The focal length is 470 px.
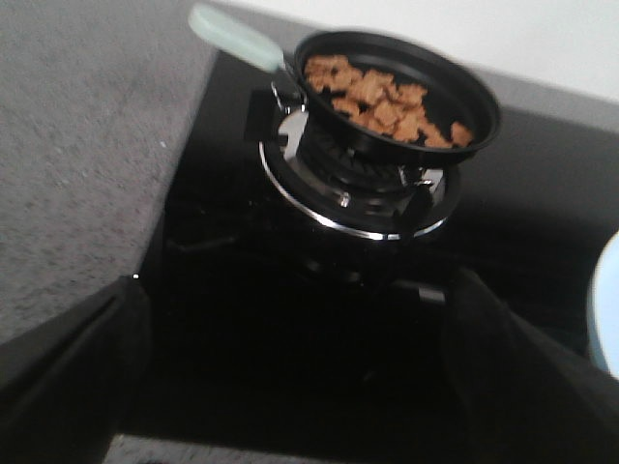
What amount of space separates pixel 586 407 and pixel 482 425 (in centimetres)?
2.8

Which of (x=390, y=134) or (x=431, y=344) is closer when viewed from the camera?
(x=431, y=344)

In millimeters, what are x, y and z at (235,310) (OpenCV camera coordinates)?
(-46, 62, 293)

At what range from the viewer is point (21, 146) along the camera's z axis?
345mm

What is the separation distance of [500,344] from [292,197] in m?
0.284

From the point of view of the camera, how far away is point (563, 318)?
1.171ft

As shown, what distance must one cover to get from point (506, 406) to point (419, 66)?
386 mm

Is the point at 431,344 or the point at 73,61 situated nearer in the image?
the point at 431,344

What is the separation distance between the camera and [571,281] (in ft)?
1.267

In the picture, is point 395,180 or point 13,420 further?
point 395,180

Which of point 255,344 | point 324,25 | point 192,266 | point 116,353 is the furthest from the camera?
point 324,25

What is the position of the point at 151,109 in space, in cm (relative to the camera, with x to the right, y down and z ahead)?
(-13.7, -8.7, 41.0)

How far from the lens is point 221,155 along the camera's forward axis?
1.278 ft

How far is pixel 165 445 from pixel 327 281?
0.457ft

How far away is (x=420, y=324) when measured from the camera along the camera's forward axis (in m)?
0.322

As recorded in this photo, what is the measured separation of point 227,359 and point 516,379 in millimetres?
214

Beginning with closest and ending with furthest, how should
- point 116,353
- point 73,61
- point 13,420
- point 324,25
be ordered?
point 13,420, point 116,353, point 73,61, point 324,25

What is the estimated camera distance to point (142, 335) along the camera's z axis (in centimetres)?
9.9

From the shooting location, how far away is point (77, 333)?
77 mm

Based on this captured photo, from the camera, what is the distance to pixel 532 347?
7.9cm

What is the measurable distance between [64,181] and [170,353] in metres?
0.153

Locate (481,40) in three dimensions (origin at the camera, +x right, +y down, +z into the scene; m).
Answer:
(0.223, -0.222, 0.623)

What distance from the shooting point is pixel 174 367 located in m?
0.261
